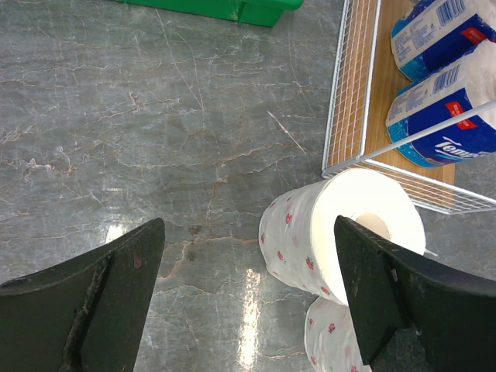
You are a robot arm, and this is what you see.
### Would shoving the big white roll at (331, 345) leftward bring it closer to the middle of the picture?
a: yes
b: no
a: yes

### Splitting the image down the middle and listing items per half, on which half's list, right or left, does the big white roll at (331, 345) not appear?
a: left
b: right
a: left

